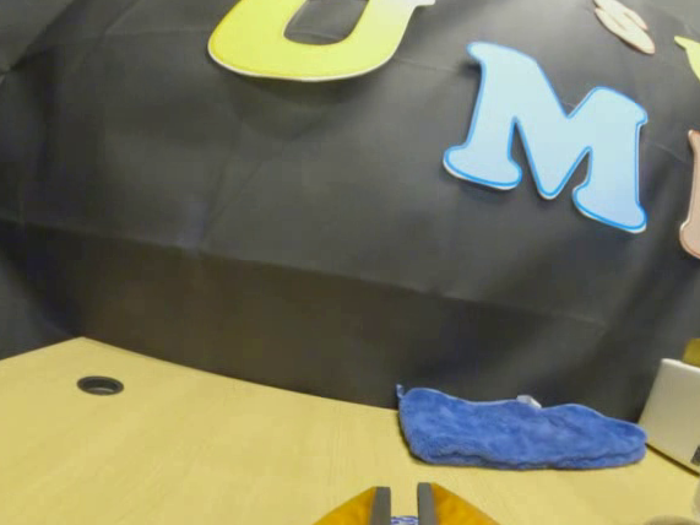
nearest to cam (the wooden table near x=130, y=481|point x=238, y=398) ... the wooden table near x=130, y=481
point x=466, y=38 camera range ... 600mm
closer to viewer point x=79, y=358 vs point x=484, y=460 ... point x=484, y=460
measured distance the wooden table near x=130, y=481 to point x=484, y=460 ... 359mm
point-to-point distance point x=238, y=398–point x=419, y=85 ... 593mm
